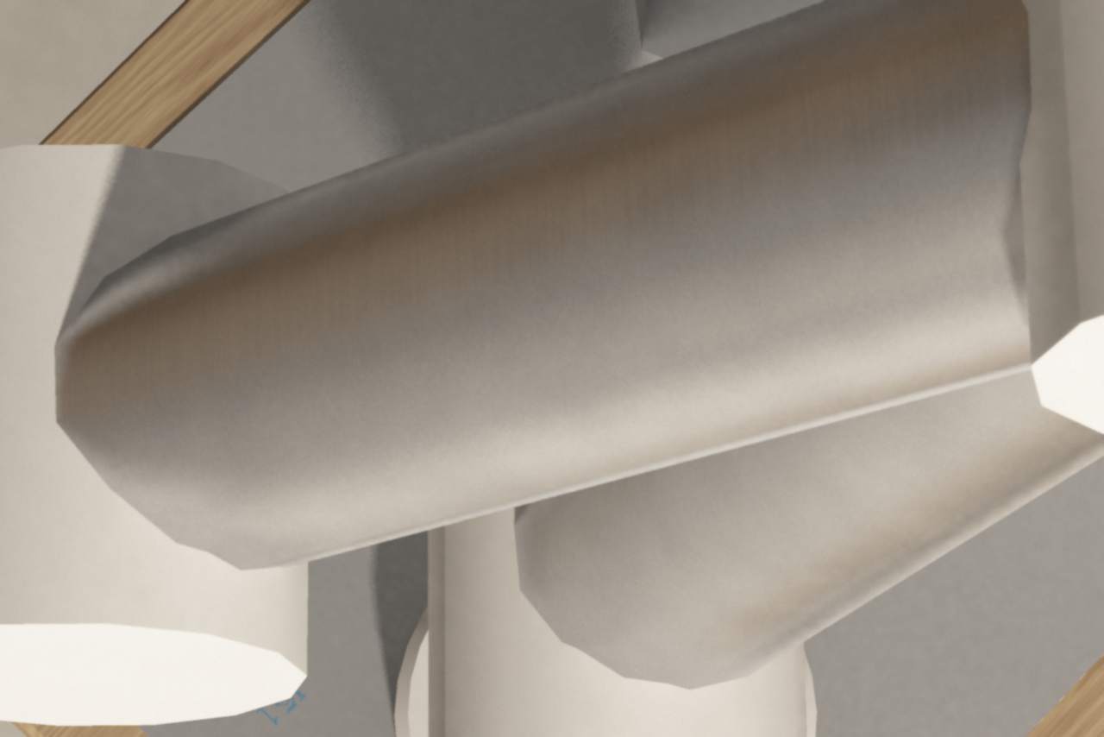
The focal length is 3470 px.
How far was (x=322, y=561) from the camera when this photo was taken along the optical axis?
40.78 inches

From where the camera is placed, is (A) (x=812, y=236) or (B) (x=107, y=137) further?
(B) (x=107, y=137)

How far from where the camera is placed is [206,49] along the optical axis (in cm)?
108.9

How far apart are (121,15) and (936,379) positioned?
1.514m

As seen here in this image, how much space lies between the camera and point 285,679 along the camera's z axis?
0.714m

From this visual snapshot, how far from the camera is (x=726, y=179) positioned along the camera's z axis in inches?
22.76

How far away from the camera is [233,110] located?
1081mm

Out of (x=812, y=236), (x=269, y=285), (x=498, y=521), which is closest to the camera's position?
(x=812, y=236)

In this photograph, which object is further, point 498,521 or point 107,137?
point 107,137

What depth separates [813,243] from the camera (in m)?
0.569

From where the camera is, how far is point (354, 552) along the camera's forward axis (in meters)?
1.037

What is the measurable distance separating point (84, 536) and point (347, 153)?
1.367ft

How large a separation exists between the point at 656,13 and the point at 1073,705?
0.243 metres

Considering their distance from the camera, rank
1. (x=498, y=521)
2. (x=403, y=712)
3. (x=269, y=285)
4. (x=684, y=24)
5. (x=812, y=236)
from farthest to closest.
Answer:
(x=684, y=24) → (x=403, y=712) → (x=498, y=521) → (x=269, y=285) → (x=812, y=236)

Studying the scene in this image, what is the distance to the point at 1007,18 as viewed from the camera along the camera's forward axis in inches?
21.51

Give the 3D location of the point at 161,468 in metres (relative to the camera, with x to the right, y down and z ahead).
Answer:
(-0.075, 0.019, 0.667)

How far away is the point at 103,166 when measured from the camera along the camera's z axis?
0.697 meters

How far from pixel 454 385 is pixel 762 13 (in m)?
0.429

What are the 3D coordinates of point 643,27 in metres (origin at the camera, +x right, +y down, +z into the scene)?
(0.028, -0.105, 1.071)

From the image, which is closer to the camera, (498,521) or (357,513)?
(357,513)

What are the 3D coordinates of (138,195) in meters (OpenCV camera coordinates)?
(-0.083, -0.035, 0.697)

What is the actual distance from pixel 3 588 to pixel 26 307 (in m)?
0.058

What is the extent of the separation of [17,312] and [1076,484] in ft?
1.463
